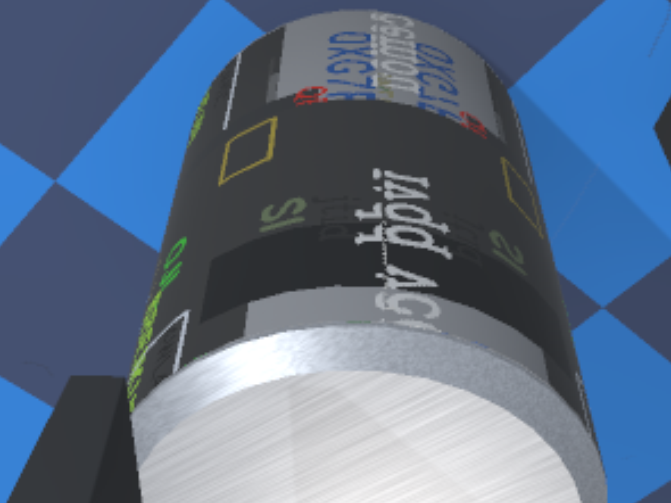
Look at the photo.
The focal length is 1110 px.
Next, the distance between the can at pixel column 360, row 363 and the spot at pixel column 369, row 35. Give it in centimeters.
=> 9.3
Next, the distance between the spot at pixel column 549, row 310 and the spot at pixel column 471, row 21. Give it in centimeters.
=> 8.5
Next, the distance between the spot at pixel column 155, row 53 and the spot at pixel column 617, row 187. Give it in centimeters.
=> 10.6
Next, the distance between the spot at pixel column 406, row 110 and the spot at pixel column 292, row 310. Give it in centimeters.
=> 5.9
